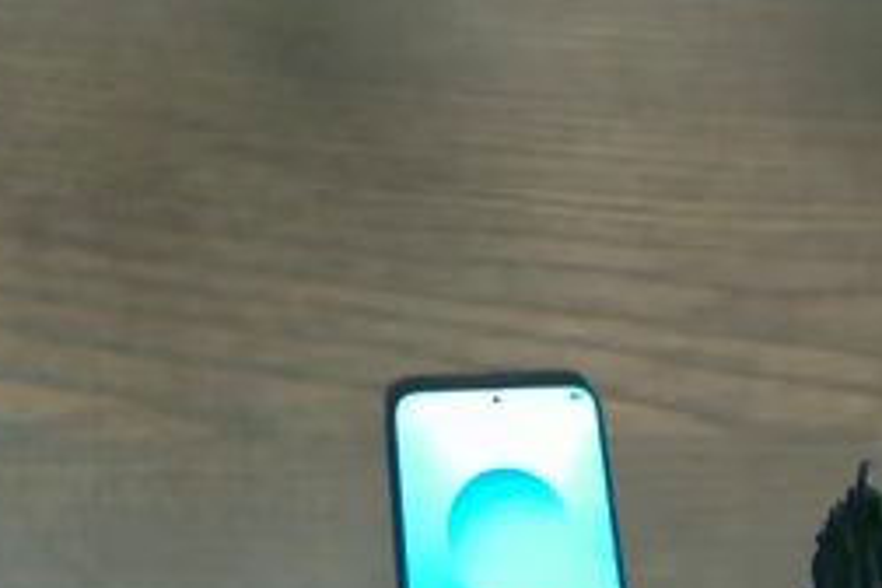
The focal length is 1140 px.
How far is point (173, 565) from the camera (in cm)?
36.4
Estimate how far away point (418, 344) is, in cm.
40.7
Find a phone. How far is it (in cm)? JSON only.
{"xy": [498, 463], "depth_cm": 38.9}
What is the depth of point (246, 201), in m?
0.42
